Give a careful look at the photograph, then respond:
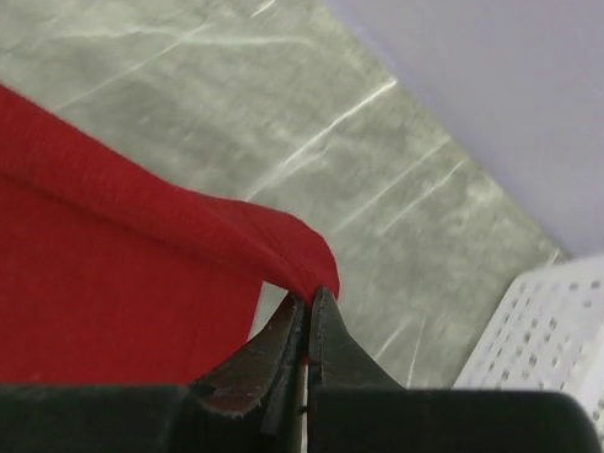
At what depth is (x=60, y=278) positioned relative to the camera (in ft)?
0.663

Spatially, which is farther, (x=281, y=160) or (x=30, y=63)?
(x=281, y=160)

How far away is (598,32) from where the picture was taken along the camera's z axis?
0.573 ft

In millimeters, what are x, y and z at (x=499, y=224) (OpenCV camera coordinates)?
(121, -1, 289)

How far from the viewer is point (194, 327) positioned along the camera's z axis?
0.711 ft

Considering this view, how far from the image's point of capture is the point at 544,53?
197mm

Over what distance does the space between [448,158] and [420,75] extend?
0.050 m

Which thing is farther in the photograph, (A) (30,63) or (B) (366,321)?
(B) (366,321)

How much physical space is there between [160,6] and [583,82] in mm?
184

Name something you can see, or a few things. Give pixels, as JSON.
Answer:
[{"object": "red t-shirt", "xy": [73, 244]}]

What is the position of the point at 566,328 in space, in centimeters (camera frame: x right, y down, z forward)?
(12.1, 4.6, 21.1)

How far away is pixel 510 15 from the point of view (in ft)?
0.628

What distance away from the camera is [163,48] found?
215mm

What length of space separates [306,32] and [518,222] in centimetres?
17.2

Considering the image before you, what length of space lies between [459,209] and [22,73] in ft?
0.732

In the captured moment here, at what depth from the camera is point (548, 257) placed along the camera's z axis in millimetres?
305

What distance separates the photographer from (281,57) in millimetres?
235

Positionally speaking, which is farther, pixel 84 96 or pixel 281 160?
pixel 281 160
